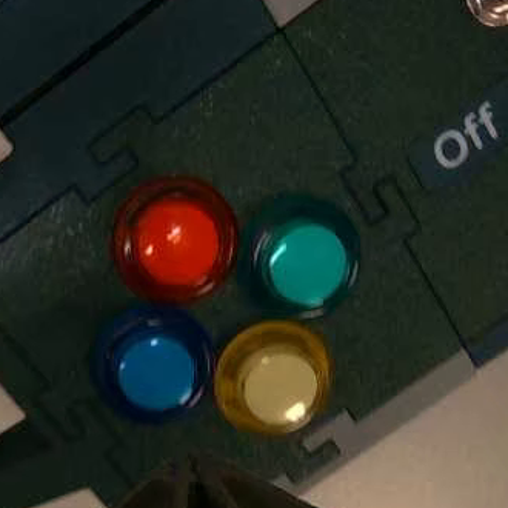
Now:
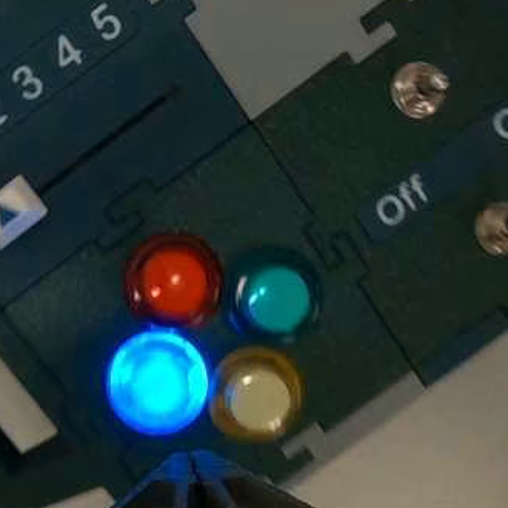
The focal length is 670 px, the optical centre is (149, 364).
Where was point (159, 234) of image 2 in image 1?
[157, 179]
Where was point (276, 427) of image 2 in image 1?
[297, 416]
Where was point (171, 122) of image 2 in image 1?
[175, 28]
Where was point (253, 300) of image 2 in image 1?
[275, 264]
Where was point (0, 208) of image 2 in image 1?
out of view
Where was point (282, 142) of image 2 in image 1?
[319, 57]
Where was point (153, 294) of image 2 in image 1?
[149, 256]
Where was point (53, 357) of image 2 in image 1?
[24, 335]
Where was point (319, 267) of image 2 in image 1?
[358, 221]
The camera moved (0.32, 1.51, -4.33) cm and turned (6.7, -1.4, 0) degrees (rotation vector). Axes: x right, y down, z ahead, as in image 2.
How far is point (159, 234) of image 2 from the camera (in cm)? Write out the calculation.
In image 1: (157, 179)
Lens distortion: small
Corrected for the turn = (157, 179) rotated by (-6.7, 1.4, 0) degrees = (173, 261)
Shift in y = 261 - 234 = 27 px
Pixels from centre = 261 - 364 = -103 px
Depth = (focal length * move down - pixels from centre * move ahead) / shift = (670 * 1.51 - (-103) * (-4.33)) / 27 = (1011.7 - 445.99) / 27 = 565.71 / 27 = 21.0 cm
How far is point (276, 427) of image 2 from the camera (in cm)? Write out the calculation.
In image 1: (297, 416)
Lens distortion: small
Corrected for the turn = (297, 416) rotated by (-6.7, 1.4, 0) degrees = (317, 496)
Shift in y = 496 - 427 = 69 px
Pixels from centre = 496 - 364 = 132 px
Depth = (focal length * move down - pixels from centre * move ahead) / shift = (670 * 1.51 - 132 * (-4.33)) / 69 = (1011.7 - (-571.56)) / 69 = 1583.26 / 69 = 22.9 cm
